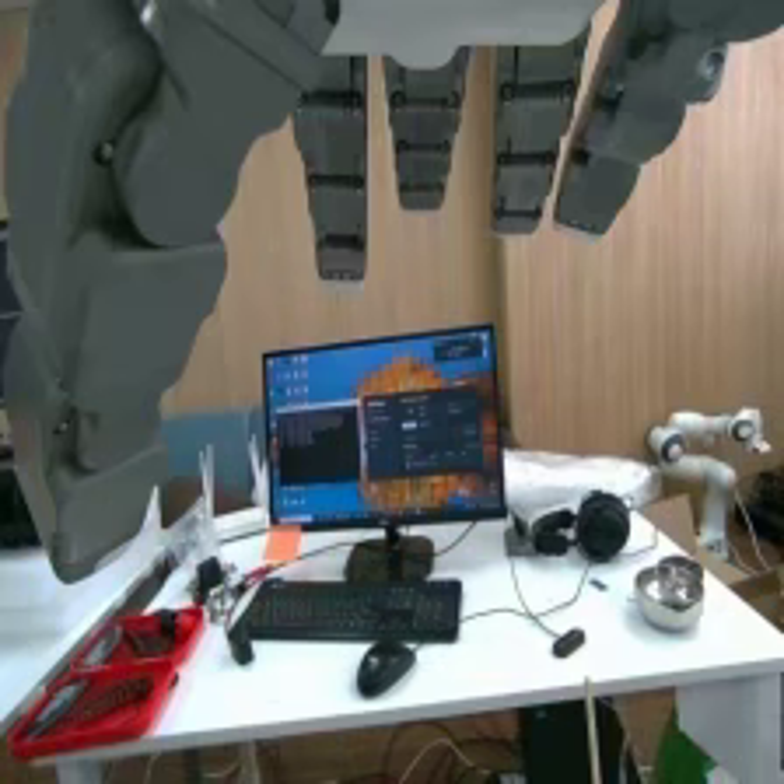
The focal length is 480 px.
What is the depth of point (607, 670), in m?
0.74
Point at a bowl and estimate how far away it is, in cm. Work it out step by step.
Pixel: (670, 600)
Edges: (635, 595), (701, 595)
Span in the image = 701 − 635 = 66 px
Physical span ≈ 10.6 cm
Depth = focal length × physical span ÷ span in the image = 480 × 10.6 ÷ 66 = 77.1 cm
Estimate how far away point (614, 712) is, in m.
1.07
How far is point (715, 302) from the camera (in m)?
2.64
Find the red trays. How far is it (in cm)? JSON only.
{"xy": [141, 712], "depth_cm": 74.8}
